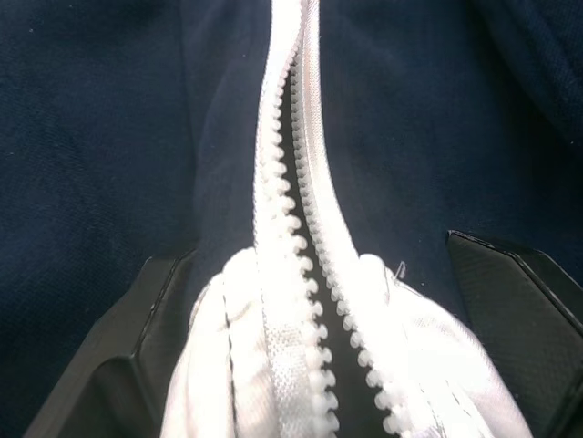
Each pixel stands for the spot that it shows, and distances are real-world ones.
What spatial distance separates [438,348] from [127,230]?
3.08 inches

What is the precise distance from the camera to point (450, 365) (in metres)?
0.064

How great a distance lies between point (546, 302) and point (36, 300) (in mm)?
102

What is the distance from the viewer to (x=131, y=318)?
6.4cm

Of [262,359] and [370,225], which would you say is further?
[370,225]

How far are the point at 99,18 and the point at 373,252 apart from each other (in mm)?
108

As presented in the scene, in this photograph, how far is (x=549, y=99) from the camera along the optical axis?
0.097 metres

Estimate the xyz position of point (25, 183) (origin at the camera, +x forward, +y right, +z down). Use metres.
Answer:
(0.085, -0.064, -0.009)

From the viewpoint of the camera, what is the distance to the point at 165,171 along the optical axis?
104mm

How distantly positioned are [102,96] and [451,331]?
0.111 meters

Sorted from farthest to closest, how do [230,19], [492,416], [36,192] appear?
[230,19] → [36,192] → [492,416]

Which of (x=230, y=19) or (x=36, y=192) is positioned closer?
(x=36, y=192)

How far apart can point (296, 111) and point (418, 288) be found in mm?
54

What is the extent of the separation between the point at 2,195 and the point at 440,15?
0.143m

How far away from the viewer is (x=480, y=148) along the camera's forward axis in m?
0.113

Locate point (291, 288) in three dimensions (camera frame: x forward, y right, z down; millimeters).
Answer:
(66, 0, 13)

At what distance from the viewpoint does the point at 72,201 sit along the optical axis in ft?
0.291

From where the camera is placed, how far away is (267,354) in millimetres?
60

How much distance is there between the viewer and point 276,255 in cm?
7.0

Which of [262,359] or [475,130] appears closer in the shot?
[262,359]

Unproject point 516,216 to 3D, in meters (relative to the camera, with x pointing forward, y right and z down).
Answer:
(0.108, 0.069, -0.001)

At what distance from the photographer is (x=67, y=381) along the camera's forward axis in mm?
55

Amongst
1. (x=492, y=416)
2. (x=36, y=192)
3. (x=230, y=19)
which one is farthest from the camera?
(x=230, y=19)
